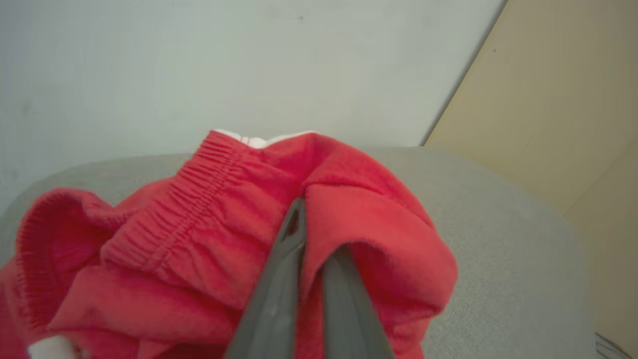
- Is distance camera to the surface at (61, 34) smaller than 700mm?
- yes
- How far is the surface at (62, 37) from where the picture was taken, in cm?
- About 28.7cm.
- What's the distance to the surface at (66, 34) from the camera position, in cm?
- About 28.6cm.
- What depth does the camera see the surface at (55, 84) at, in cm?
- The camera is 32.0cm from the surface at (55, 84).
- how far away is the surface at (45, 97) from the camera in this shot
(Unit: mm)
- The camera is 325mm from the surface at (45, 97).
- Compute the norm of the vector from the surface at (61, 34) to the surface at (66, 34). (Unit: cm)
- About 0.6cm apart.
